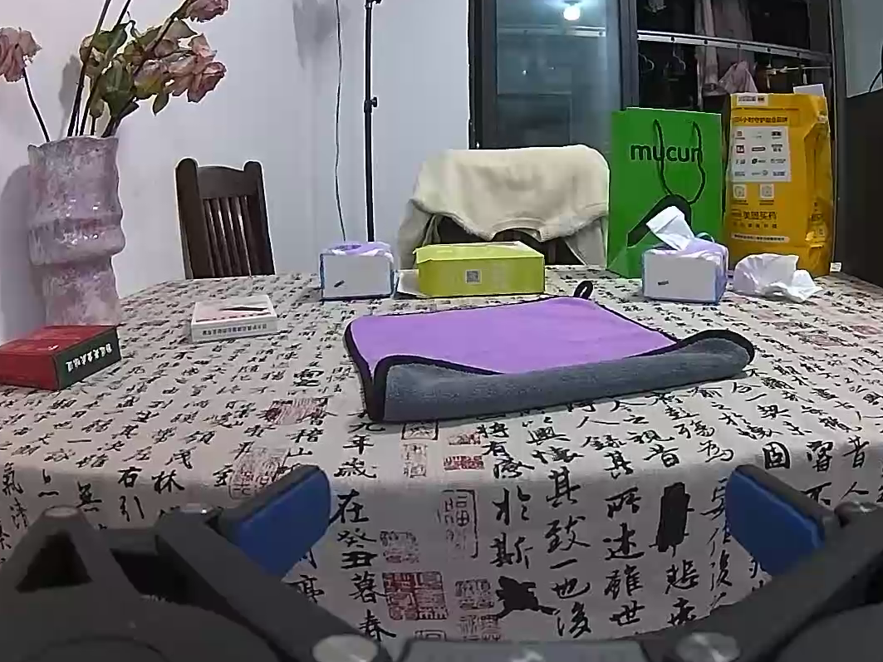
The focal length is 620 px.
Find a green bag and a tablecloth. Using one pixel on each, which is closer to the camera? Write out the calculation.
Green bag: pixel (664, 188), depth ≈ 95.5 cm
Tablecloth: pixel (575, 512), depth ≈ 32.8 cm
Compare the depths: 32.8 < 95.5
Closer to the camera: tablecloth
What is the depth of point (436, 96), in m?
2.205
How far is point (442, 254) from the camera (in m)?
0.840
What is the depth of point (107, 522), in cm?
30.0
